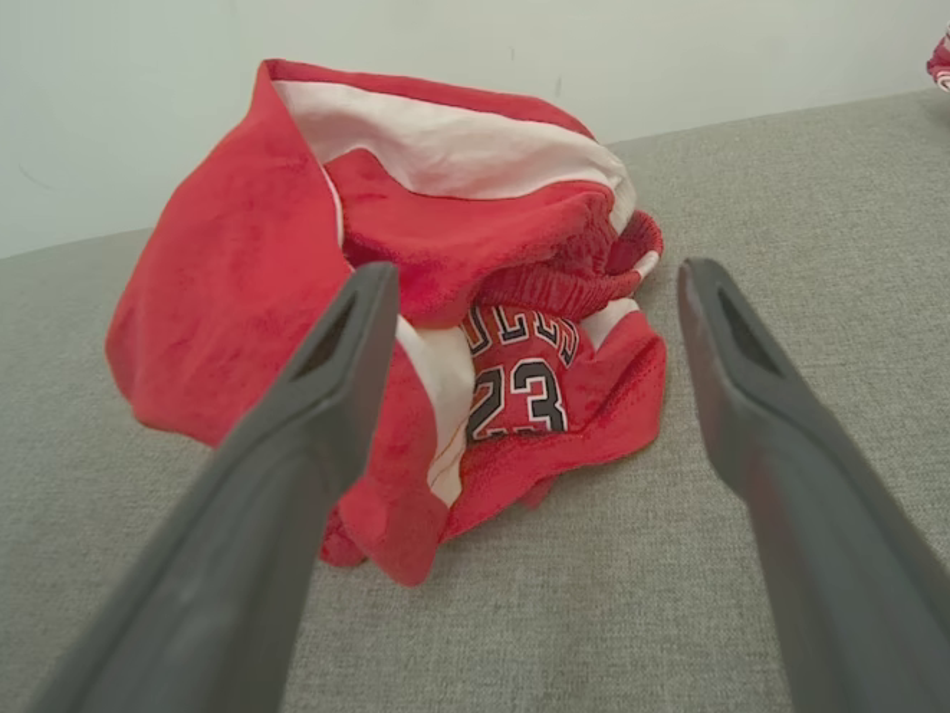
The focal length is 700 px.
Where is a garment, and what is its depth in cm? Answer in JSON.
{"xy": [443, 178], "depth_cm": 22.8}
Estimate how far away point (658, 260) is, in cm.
30.5
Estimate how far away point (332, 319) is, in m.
0.096
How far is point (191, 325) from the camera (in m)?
0.180
